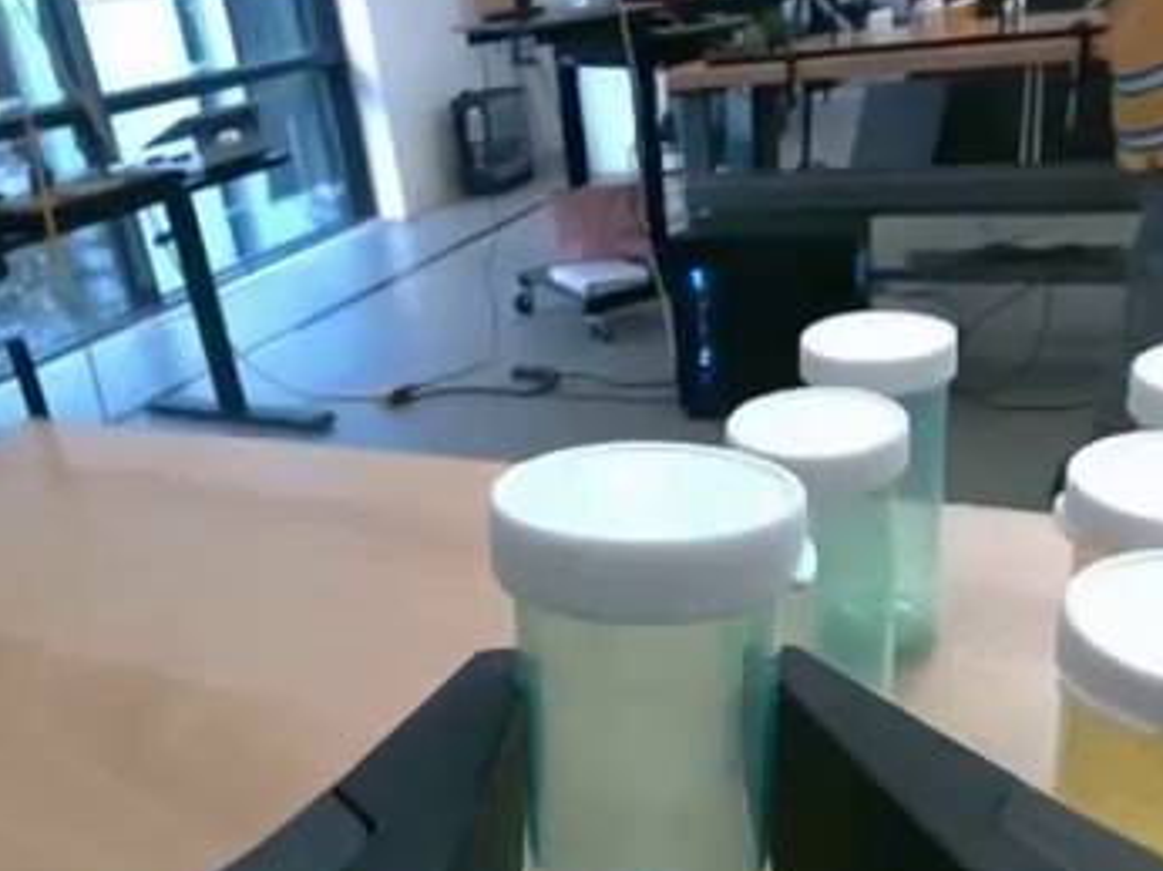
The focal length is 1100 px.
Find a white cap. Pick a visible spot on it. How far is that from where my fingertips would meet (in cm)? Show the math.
Where the fingertips would meet: pixel (654, 691), depth: about 10.9 cm
White cap: pixel (643, 526), depth: about 8.8 cm
Ahead = object depth - fingertip depth = 8.8 - 10.9 = -2.1 cm
Right of the fingertips: about -0.3 cm
Down from the fingertips: about -1.7 cm
Total distance = sqrt(ahead^2 + right^2 + down^2) = sqrt((-2.1)^2 + (-0.3)^2 + (-1.7)^2) = 2.7 cm
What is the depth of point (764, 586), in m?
0.089
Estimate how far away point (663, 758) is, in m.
0.093
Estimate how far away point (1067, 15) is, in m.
2.716
